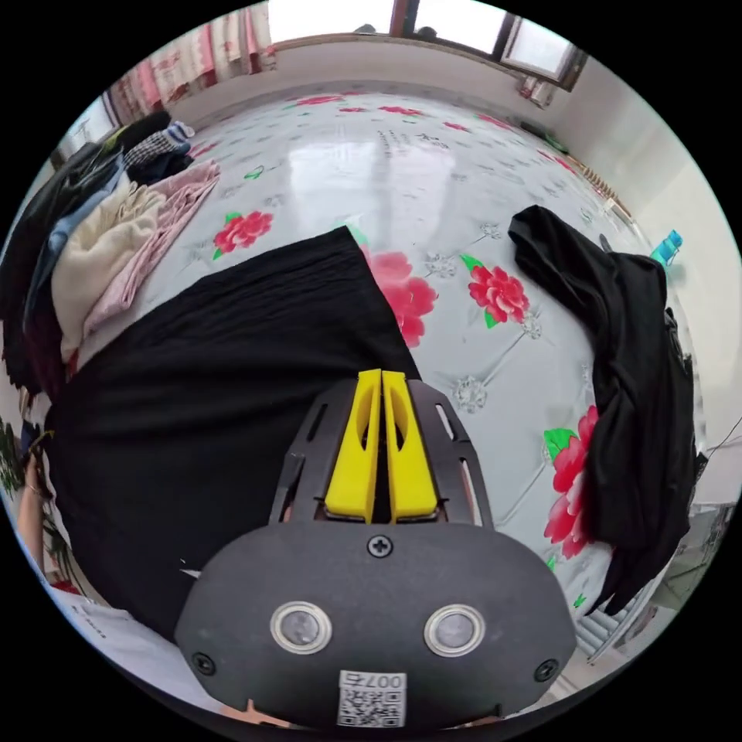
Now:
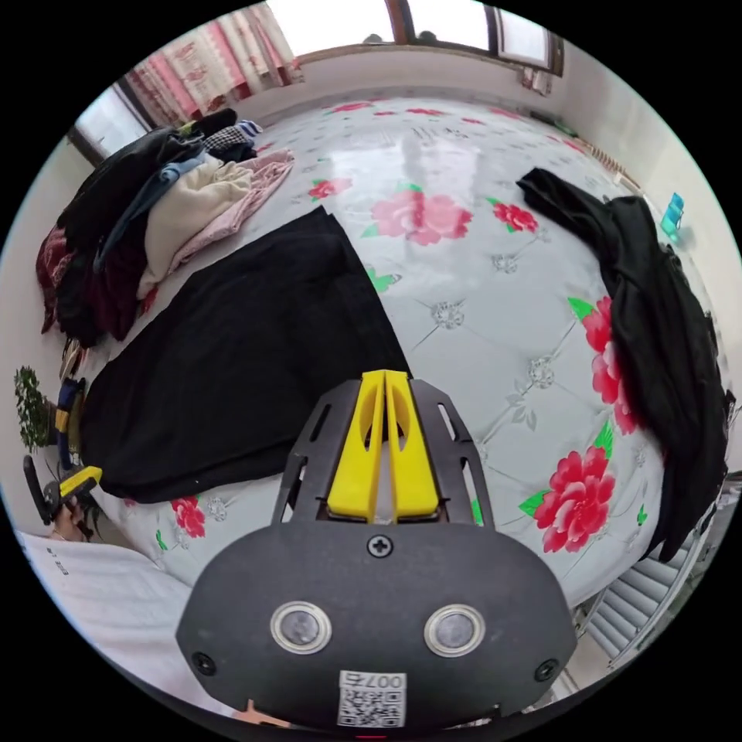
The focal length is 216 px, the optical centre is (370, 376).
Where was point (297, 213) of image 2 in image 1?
[194, 277]
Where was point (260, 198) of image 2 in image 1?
[162, 244]
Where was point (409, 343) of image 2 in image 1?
hidden
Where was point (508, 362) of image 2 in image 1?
hidden
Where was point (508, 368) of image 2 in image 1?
hidden
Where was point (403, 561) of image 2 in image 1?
on the gripper
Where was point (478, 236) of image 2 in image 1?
[440, 343]
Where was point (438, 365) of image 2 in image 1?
hidden
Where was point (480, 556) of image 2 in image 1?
on the gripper
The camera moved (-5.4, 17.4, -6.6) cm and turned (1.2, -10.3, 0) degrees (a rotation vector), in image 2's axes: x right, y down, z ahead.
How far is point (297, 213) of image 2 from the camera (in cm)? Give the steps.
Match in image 1: (194, 277)
Lens distortion: too large to triangulate
Depth ≈ 30.9 cm
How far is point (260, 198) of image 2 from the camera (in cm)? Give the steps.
Match in image 1: (162, 244)
Lens distortion: too large to triangulate
Depth ≈ 33.0 cm
